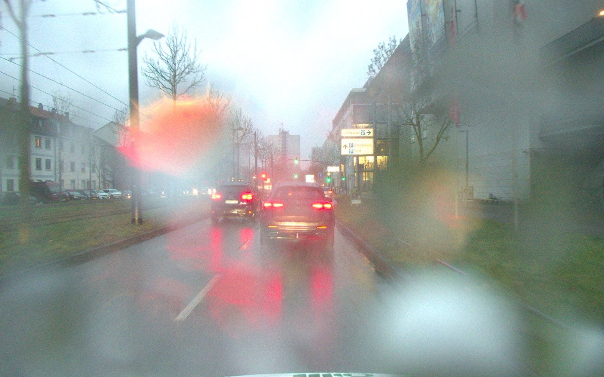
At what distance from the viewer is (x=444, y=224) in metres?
17.2

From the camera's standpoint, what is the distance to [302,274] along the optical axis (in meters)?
11.7

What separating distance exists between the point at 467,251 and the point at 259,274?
457 cm

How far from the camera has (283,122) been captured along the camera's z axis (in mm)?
31087

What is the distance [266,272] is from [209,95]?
1062 inches

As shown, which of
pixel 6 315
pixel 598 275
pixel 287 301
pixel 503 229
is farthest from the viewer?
pixel 503 229

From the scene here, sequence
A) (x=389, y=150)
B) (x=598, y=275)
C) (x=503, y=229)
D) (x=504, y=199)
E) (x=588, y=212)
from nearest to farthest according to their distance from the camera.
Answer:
(x=598, y=275) → (x=503, y=229) → (x=588, y=212) → (x=389, y=150) → (x=504, y=199)

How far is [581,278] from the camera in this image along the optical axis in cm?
720

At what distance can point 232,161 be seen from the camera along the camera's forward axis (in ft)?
66.9

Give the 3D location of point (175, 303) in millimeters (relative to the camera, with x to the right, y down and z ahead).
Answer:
(-1702, 1465, 6589)

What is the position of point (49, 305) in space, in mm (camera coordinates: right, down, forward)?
(-3345, 1489, 6608)

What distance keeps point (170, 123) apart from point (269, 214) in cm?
1353

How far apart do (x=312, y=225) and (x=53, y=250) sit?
5440 mm

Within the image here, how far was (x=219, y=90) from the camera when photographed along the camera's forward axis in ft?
121

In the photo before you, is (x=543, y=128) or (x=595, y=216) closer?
(x=595, y=216)

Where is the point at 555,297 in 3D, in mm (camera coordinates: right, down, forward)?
(3069, 1322, 6277)

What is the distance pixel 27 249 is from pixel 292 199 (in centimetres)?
557

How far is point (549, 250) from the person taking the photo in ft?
33.4

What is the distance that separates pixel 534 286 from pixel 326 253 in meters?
5.49

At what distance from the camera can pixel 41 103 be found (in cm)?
1076

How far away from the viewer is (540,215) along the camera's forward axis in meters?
21.9

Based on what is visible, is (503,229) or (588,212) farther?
(588,212)

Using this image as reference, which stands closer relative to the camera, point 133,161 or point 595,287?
point 595,287
